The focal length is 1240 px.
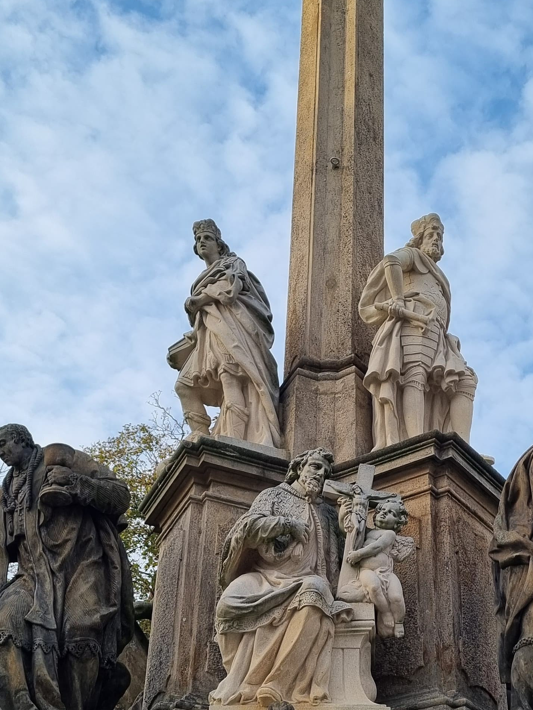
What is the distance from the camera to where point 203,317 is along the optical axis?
8.46 metres

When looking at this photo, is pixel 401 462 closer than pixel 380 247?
Yes

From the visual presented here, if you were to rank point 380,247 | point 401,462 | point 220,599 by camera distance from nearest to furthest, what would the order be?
point 220,599 < point 401,462 < point 380,247

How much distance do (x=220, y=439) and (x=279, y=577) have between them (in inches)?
66.5

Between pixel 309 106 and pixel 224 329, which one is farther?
pixel 309 106

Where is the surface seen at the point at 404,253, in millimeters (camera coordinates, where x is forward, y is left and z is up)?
(8491, -937, 679)

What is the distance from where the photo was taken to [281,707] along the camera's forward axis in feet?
17.2

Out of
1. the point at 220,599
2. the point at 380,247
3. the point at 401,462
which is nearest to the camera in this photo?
the point at 220,599

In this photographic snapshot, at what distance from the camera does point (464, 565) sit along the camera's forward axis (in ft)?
23.0

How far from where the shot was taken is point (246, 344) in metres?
8.27

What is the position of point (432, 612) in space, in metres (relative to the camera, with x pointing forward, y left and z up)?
(6.64, -0.90, -1.40)

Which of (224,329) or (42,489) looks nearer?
(42,489)

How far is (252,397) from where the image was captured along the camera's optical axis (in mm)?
8146

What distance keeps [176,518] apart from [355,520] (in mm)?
1623

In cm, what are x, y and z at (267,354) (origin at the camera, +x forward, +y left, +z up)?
(837, -1, 0)

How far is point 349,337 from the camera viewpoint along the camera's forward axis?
28.7 feet

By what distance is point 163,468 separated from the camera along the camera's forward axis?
780 cm

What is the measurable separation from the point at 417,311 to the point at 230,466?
1.69m

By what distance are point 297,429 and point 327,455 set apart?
1539mm

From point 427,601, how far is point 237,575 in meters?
1.16

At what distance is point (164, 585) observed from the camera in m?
7.30

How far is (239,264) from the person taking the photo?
28.4 ft

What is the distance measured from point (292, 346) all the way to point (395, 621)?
3248mm
